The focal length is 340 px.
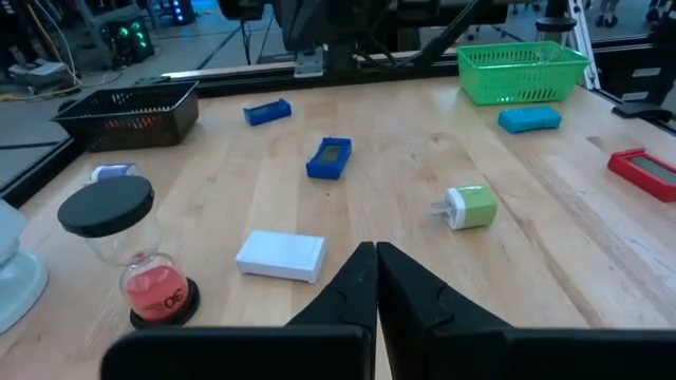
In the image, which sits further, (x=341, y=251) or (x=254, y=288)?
(x=341, y=251)

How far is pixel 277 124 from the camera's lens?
478 mm

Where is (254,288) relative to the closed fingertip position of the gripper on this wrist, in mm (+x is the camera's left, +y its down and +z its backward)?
(73, 50, -140)

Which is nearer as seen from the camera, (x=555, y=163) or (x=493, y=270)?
(x=493, y=270)

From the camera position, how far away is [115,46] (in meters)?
3.54

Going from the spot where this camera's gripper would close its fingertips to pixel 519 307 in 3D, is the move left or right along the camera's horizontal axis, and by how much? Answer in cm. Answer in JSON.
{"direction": "right", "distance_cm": 10.6}

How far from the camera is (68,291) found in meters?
0.26

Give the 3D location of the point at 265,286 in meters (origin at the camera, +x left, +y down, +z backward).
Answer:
(0.055, 0.068, -0.251)

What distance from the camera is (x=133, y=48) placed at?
3.63 m

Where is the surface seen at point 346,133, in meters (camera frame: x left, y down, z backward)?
(-0.008, -0.077, -0.438)

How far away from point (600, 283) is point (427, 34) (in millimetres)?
775

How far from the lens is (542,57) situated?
493mm

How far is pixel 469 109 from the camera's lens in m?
0.47

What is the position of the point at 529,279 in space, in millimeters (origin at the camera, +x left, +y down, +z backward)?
(-132, 60, -238)

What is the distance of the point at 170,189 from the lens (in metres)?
0.36

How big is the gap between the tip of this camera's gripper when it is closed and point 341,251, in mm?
166

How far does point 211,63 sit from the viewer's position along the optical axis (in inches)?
130.96

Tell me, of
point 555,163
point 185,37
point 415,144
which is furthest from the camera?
point 185,37

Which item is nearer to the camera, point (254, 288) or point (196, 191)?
point (254, 288)

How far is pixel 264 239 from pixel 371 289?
207 mm

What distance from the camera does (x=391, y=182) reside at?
346mm

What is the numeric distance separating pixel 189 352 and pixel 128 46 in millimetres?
4487

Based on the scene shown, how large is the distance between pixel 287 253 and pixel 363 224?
7.6 cm

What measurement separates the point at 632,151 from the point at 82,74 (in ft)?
14.60

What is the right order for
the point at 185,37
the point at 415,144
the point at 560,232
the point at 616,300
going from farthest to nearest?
the point at 185,37 → the point at 415,144 → the point at 560,232 → the point at 616,300

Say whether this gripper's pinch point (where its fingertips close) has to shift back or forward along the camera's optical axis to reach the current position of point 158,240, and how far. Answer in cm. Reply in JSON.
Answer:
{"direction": "forward", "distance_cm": 10.1}

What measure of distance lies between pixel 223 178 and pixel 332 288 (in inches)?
13.00
